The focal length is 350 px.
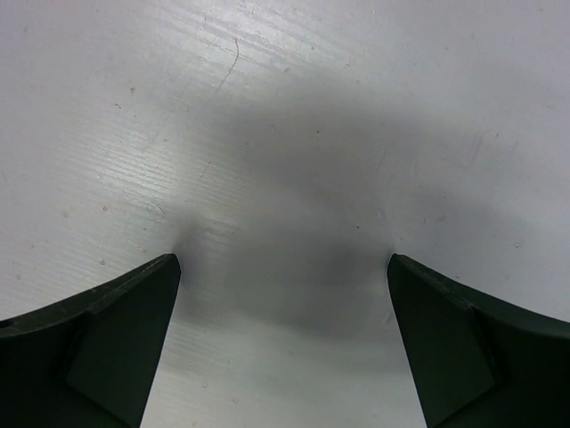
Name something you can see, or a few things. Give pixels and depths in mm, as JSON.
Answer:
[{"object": "bare table", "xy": [294, 134], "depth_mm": 131}]

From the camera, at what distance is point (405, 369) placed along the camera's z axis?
0.532ft

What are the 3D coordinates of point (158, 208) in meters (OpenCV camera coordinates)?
(-0.050, -0.002, 0.140)

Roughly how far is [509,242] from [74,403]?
0.158 metres

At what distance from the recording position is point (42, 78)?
126 mm

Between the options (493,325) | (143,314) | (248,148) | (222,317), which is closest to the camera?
(493,325)

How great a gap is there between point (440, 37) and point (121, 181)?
12.9 cm

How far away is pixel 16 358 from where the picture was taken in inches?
2.38

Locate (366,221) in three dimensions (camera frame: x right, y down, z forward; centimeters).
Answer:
(3.4, 0.4, 14.1)

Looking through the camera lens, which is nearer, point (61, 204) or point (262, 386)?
point (61, 204)

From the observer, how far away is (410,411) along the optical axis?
16.9cm

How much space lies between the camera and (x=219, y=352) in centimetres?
16.1

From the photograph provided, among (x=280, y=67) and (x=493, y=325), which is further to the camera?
(x=280, y=67)

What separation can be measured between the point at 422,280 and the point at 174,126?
0.102 m

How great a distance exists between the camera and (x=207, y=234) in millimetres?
143

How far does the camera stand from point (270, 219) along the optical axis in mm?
141

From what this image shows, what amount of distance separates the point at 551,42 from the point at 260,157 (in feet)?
0.361

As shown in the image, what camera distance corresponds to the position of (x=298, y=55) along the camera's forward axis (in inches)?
4.86
